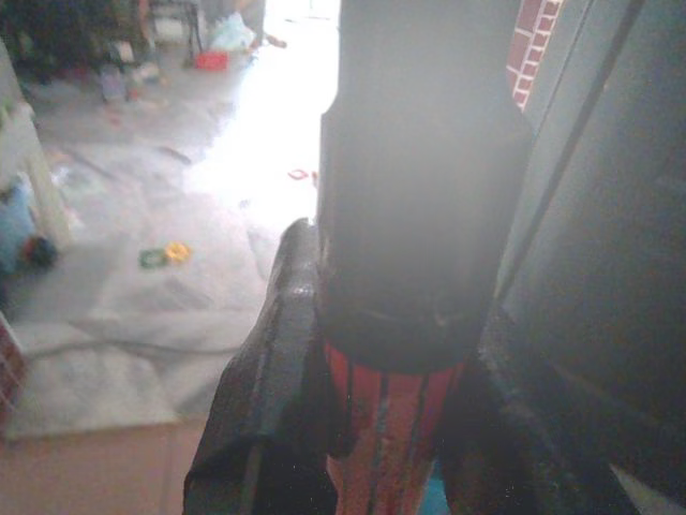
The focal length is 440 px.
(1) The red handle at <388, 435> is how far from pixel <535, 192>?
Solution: 71 centimetres
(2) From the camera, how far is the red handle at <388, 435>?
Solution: 7 centimetres
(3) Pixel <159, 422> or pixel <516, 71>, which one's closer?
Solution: Pixel <516, 71>
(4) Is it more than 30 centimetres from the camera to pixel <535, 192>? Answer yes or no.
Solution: Yes
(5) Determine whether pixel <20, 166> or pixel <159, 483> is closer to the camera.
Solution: Pixel <159, 483>
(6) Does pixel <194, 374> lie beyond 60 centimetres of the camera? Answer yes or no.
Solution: Yes
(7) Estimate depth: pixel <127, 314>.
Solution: 103 centimetres
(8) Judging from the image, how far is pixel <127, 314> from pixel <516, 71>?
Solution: 95 centimetres
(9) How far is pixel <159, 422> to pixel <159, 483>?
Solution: 11 centimetres
